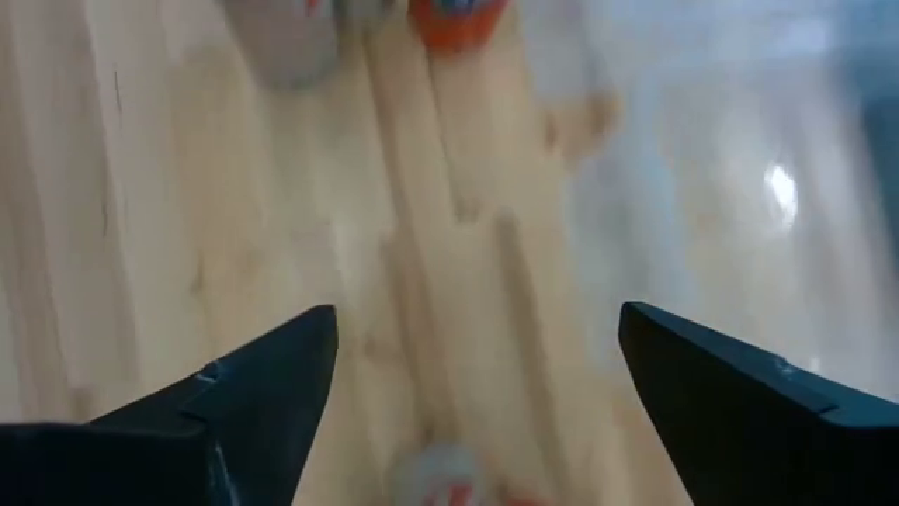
jaw alignment to the orange can located at (454, 23): 0.5 cm left; 9.0 cm up
fingertips to the orange can located at (454, 23) along approach axis: 22.4 cm
